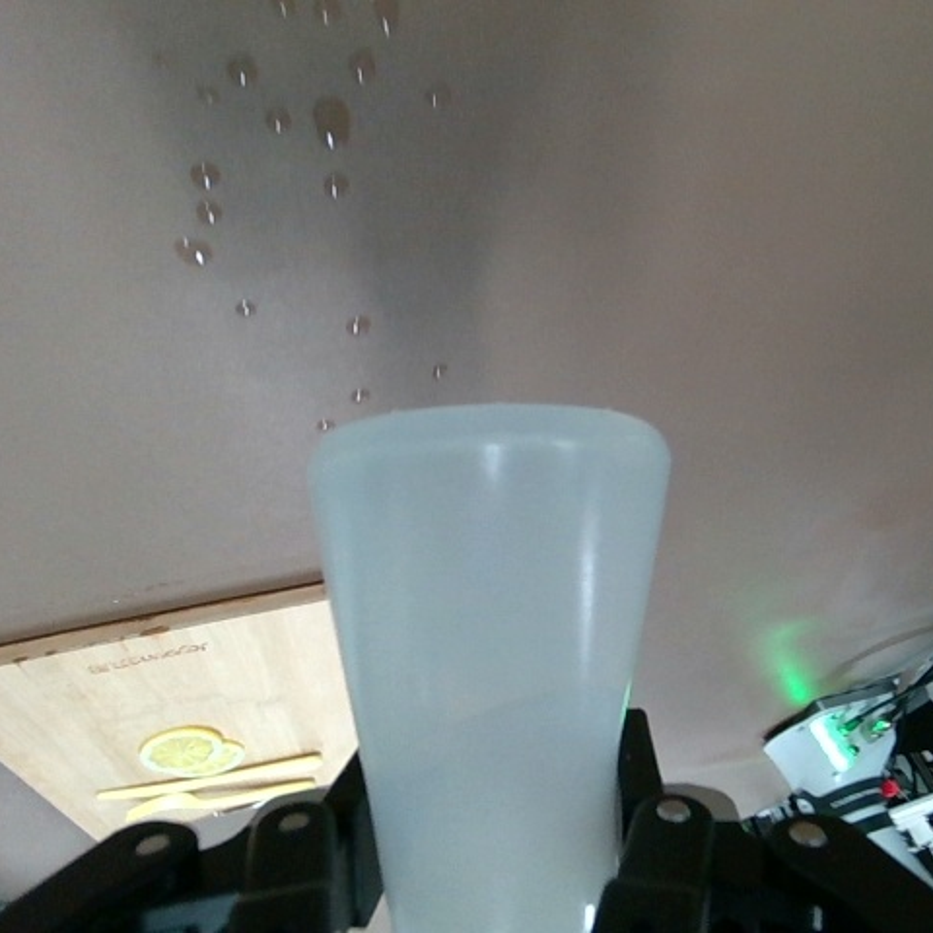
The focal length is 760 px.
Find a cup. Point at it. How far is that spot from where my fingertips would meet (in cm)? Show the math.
Where the fingertips would meet: pixel (510, 743), depth ≈ 16.4 cm
Cup: pixel (488, 533), depth ≈ 11.9 cm
Ahead = object depth - fingertip depth = 11.9 - 16.4 = -4.5 cm
Right of the fingertips ≈ 0.0 cm
Down from the fingertips ≈ -5.0 cm
Distance = √(ahead² + right² + down²) = √((-4.5)² + 0.0² + (-5.0)²) = 6.7 cm
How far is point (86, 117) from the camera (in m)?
0.259
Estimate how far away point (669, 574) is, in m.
0.668
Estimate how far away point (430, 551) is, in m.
0.119
